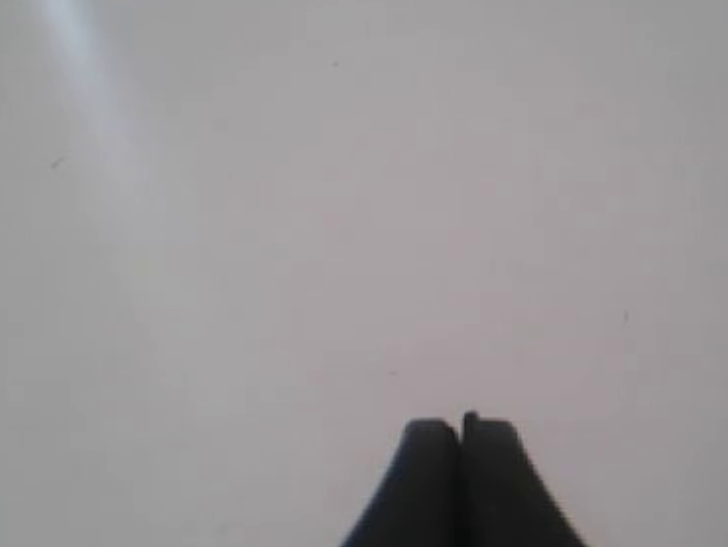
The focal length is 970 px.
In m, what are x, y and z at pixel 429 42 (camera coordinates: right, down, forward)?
(0.037, -0.131, 0.543)

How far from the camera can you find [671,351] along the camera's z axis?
32.8cm

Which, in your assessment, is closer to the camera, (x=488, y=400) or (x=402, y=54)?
(x=488, y=400)

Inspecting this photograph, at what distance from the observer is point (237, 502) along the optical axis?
30.4 centimetres

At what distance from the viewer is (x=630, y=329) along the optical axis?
33.9cm

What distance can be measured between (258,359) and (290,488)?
0.062 metres

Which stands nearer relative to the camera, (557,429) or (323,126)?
(557,429)

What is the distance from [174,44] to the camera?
583 millimetres

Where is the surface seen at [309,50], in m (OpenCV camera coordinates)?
(-0.031, -0.128, 0.555)

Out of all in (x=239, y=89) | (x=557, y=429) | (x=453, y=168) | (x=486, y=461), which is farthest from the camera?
(x=239, y=89)

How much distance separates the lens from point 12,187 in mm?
472

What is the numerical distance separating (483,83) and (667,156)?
11.6 centimetres

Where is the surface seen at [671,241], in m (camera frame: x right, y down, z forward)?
(0.122, -0.013, 0.374)

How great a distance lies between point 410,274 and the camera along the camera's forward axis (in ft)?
1.246

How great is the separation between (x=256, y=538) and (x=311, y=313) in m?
0.100

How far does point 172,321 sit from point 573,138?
20.0cm

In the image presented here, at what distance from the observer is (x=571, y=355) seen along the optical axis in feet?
1.092

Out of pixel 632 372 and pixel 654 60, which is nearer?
pixel 632 372

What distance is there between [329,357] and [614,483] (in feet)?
0.365

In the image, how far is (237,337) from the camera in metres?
0.365

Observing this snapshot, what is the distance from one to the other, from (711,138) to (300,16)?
276mm

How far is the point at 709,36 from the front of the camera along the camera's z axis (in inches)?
19.99

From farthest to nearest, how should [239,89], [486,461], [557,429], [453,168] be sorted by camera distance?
[239,89] > [453,168] > [557,429] > [486,461]
